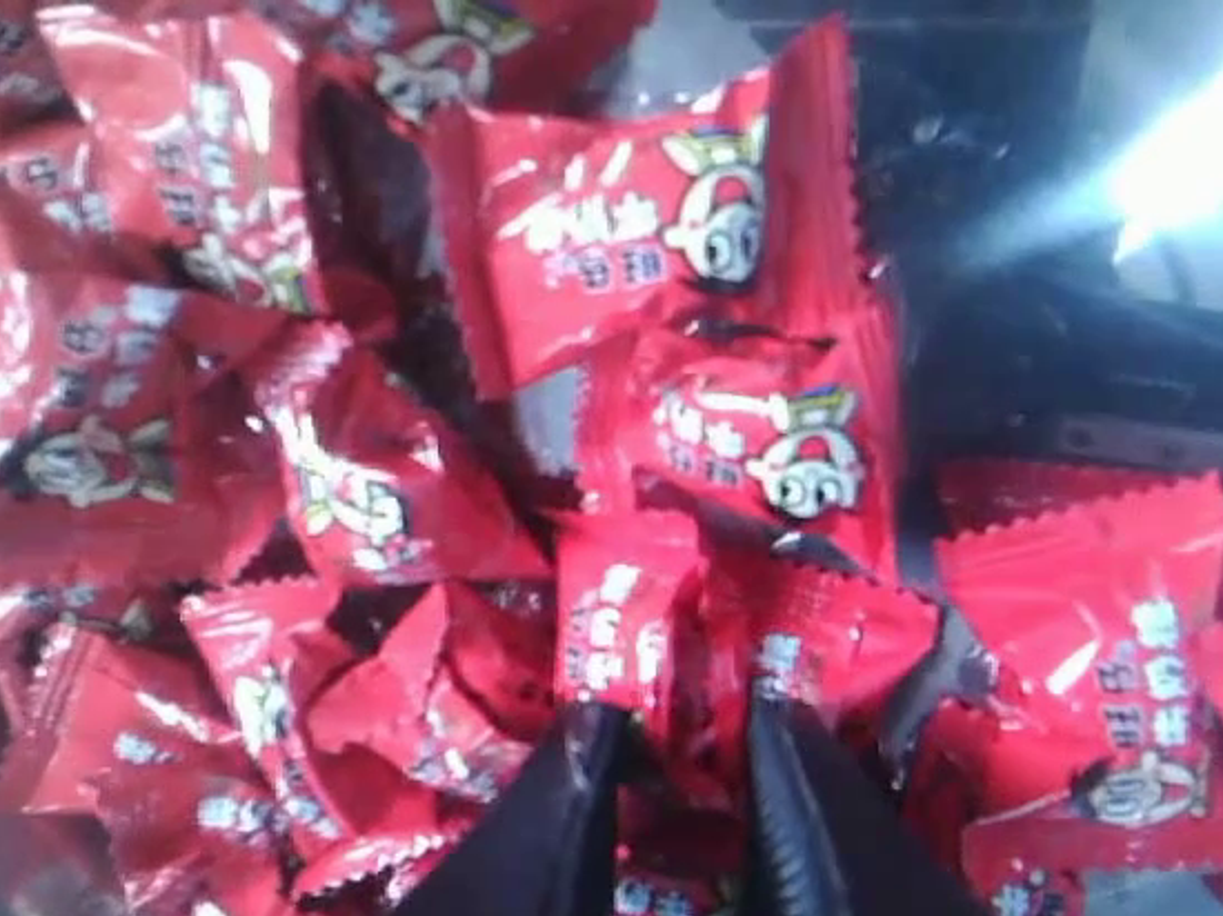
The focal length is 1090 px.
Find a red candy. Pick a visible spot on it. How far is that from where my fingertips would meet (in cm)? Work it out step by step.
Where the fingertips would meet: at (689, 779), depth ~ 12.0 cm
Red candy: at (612, 227), depth ~ 10.8 cm
Ahead = object depth - fingertip depth = 10.8 - 12.0 = -1.2 cm
Right of the fingertips ~ -0.8 cm
Down from the fingertips ~ -5.8 cm
Straight-line distance = sqrt(ahead**2 + right**2 + down**2) = sqrt((-1.2)**2 + (-0.8)**2 + (-5.8)**2) = 6.0 cm
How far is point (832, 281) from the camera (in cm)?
10.5
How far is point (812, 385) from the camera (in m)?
0.106
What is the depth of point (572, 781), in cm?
9.5
